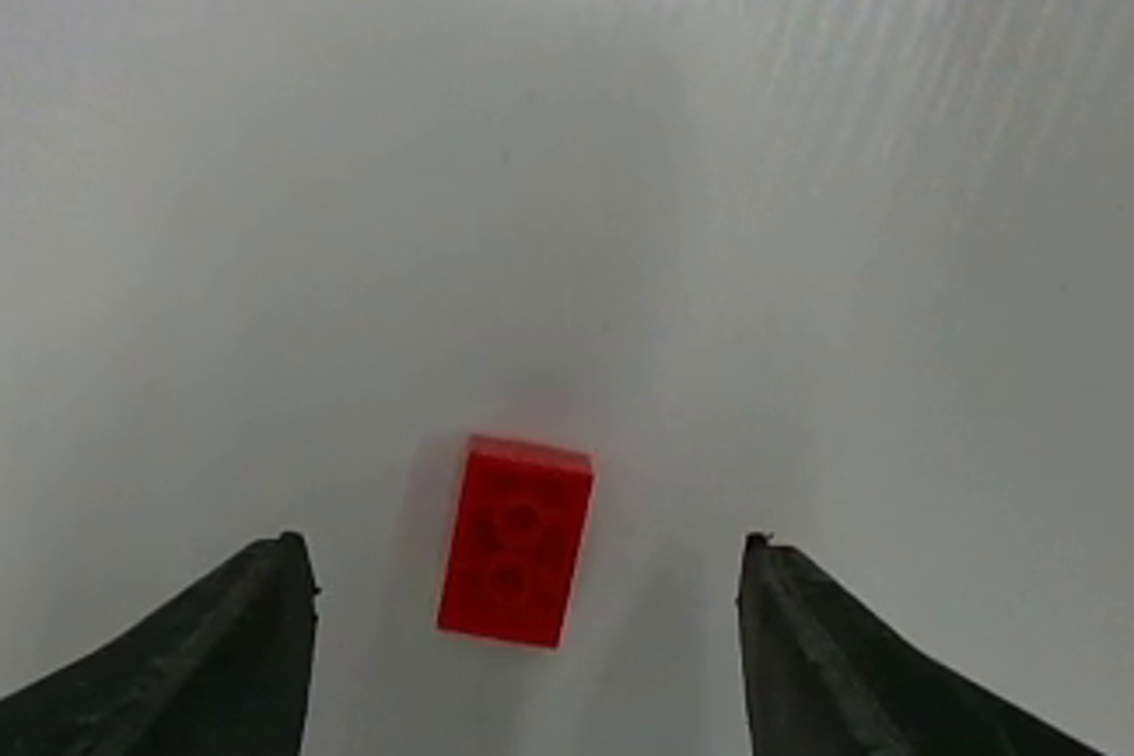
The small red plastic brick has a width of 16 millimetres.
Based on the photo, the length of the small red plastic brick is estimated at 26 millimetres.
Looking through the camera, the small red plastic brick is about 173 millimetres away.
